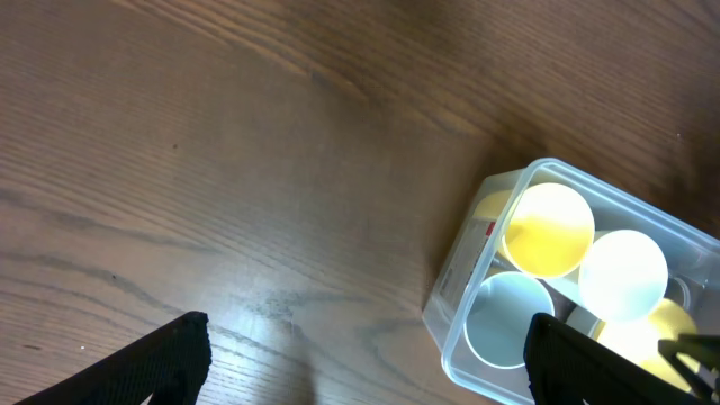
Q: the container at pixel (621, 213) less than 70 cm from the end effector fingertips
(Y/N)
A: Y
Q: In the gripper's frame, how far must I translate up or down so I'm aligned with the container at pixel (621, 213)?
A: down by 7.3 cm
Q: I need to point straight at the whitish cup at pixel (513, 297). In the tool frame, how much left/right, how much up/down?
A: right by 12.9 cm and down by 13.7 cm
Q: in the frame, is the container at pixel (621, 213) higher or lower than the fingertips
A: higher
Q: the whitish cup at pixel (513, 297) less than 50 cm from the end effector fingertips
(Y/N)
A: Y
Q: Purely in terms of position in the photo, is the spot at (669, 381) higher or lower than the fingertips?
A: lower
